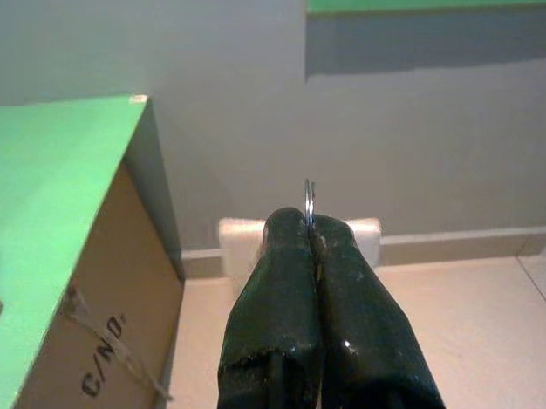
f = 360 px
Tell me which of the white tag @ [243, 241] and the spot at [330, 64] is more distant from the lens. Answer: The spot at [330, 64], I'd say.
